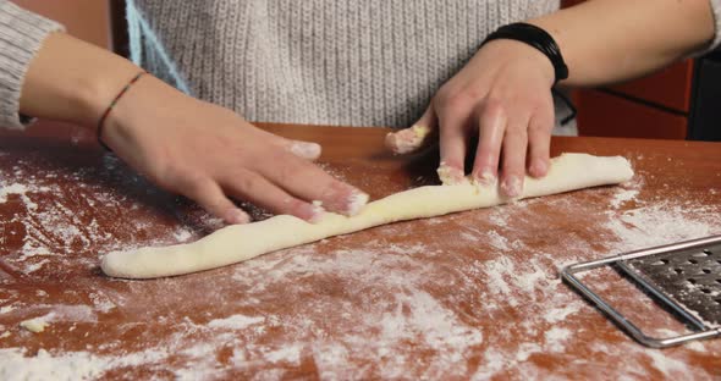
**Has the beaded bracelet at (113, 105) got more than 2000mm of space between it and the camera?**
no

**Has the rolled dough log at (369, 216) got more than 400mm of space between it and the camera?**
yes

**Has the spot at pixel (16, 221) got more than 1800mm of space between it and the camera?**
no

